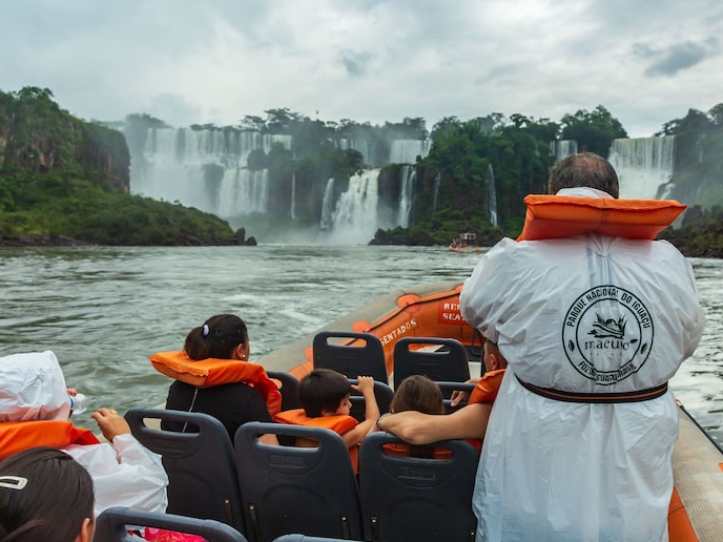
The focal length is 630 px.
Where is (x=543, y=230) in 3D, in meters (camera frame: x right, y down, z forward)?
(0.51, -0.11, 1.75)

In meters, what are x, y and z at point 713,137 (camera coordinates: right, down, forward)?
(38.38, -14.63, 68.10)

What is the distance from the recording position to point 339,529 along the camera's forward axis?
2.51 metres

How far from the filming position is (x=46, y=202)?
6452 cm

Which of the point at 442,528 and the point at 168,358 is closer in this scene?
the point at 442,528

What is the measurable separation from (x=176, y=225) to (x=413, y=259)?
28.3 m

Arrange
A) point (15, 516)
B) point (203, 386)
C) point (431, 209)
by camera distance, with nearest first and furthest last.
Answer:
point (15, 516) < point (203, 386) < point (431, 209)

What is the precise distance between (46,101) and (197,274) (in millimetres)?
62186

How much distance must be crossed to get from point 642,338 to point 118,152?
271ft

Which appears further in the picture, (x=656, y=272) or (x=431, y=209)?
(x=431, y=209)

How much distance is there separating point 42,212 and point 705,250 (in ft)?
185

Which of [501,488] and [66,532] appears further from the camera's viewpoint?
[501,488]

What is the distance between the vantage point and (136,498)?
79.1 inches

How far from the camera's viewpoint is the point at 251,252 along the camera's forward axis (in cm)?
4595

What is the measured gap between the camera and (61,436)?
198 cm

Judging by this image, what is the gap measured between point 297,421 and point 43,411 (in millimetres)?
1109

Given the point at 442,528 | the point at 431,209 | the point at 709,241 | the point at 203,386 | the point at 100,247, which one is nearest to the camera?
the point at 442,528

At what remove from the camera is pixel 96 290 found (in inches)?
711

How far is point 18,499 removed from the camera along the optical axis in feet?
3.88

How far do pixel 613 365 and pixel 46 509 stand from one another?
1.37 meters

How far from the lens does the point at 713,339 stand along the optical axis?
10715mm

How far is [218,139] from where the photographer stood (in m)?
73.6

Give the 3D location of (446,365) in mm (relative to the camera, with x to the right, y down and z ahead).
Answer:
(595, 661, 4426)
